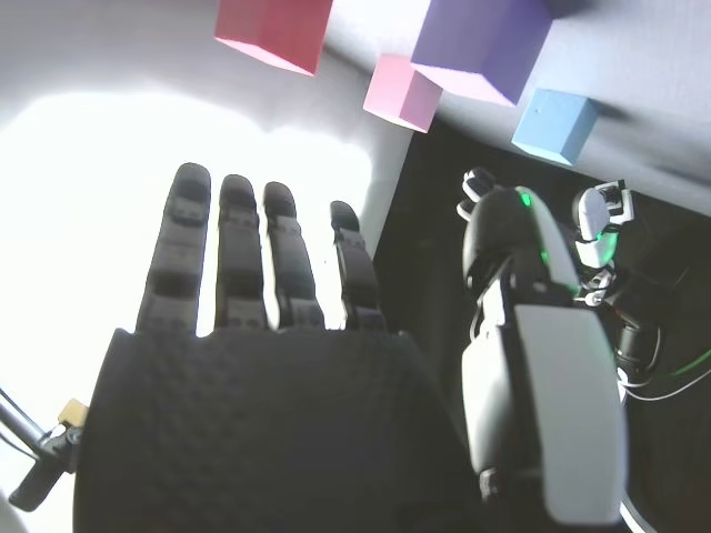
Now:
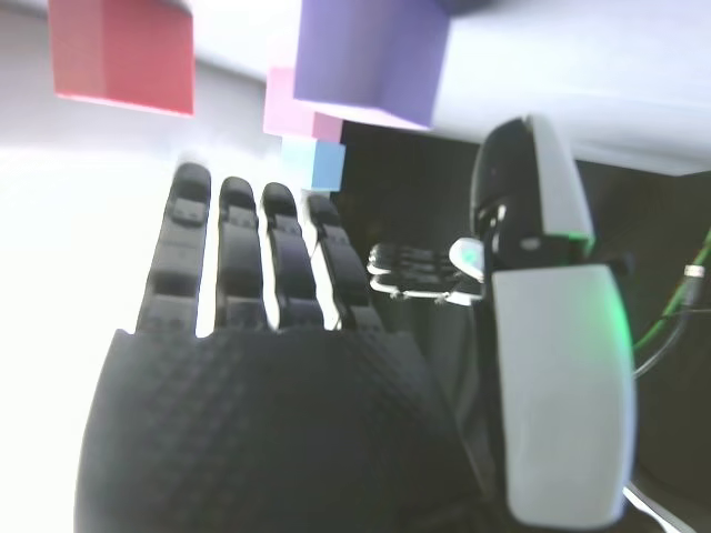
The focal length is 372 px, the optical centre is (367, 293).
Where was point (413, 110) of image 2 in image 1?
[506, 85]
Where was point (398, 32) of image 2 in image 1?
[509, 20]
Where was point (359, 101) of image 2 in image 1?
[467, 68]
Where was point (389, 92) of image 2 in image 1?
[492, 64]
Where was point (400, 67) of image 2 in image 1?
[505, 47]
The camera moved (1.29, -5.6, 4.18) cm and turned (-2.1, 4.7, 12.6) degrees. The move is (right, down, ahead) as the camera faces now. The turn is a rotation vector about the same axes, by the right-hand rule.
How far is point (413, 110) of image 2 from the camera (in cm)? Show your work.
In image 1: (506, 85)
Lens distortion: small
Corrected for the turn = (506, 85) rotated by (2.1, -4.7, -12.6) degrees = (425, 49)
Disparity in y = 49 - 110 = -61 px
Pixels from centre = 49 - 293 = -244 px
Depth = (focal length * move down - pixels from centre * move ahead) / disparity = (372 * (-5.6) - (-244) * 4.18) / (-61) = (-2083.2 - (-1019.92)) / (-61) = -1063.28 / (-61) = 17.4 cm
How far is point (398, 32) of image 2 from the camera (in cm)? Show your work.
In image 1: (509, 20)
Lens distortion: too large to triangulate
Depth: about 14.2 cm
